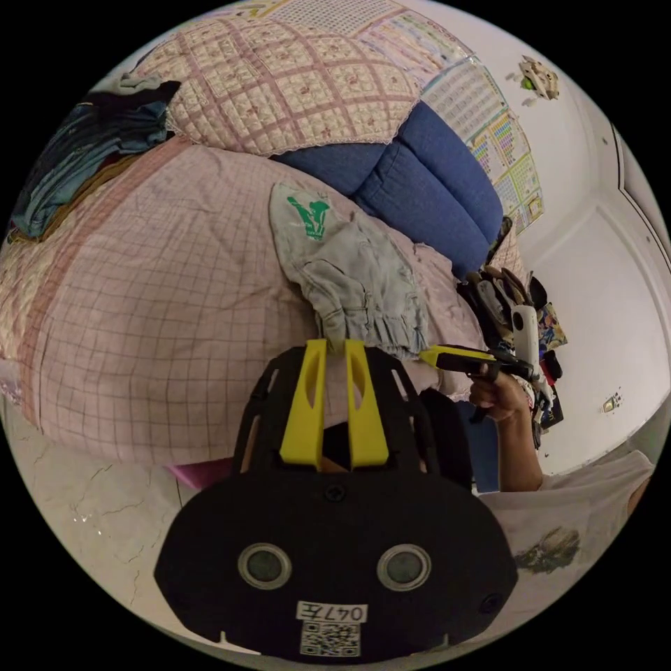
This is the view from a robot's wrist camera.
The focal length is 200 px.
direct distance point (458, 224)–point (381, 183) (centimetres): 132.3
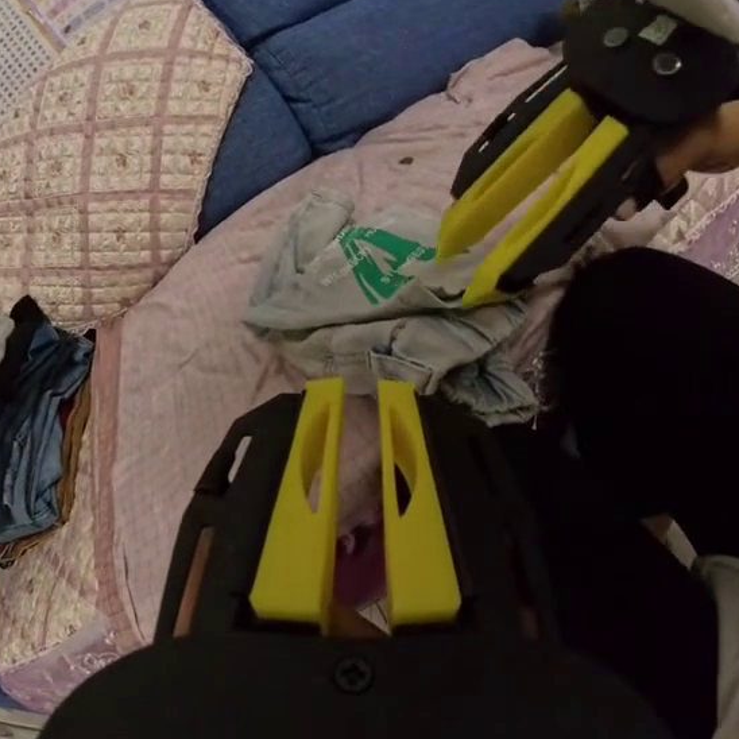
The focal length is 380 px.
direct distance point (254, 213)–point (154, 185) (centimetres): 59.9
